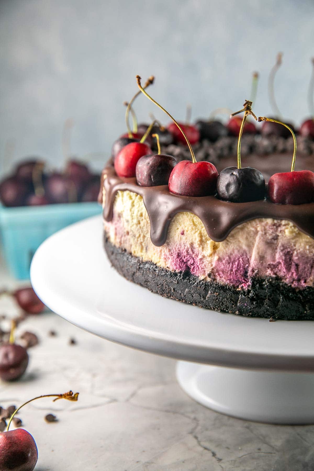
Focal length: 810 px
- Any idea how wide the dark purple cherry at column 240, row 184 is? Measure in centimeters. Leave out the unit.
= 2
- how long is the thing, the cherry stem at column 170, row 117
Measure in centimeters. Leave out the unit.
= 5
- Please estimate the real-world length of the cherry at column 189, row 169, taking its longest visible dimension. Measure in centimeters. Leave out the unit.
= 6
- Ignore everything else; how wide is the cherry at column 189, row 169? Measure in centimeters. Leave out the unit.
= 2
